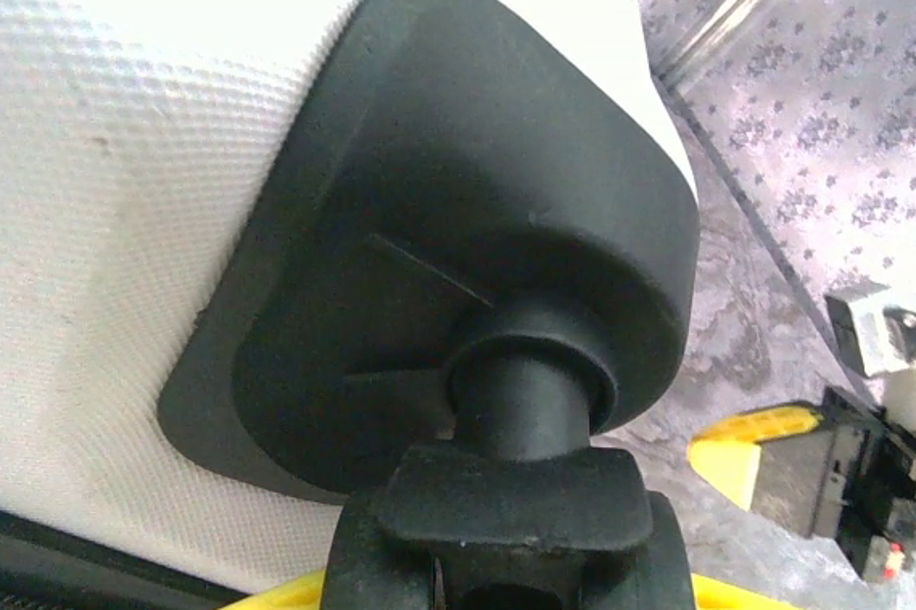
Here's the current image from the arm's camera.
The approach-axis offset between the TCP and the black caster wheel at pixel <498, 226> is 0.5 cm.
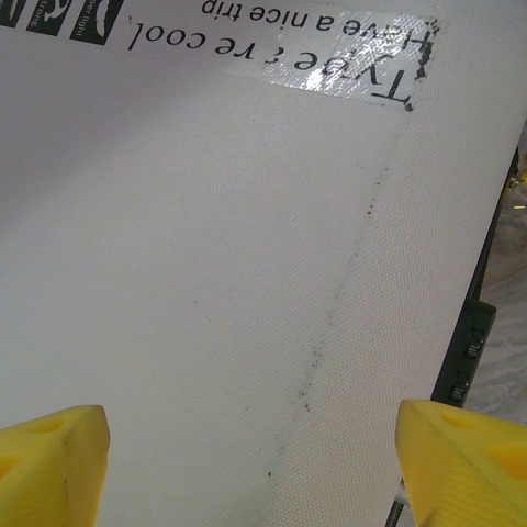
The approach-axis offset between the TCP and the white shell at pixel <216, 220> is 7.4 cm.
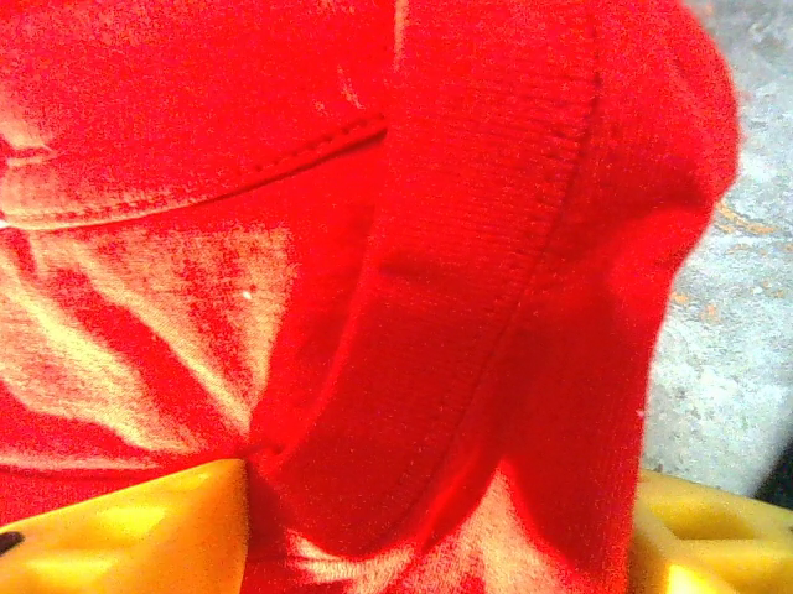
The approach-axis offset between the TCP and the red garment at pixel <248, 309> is 0.7 cm.
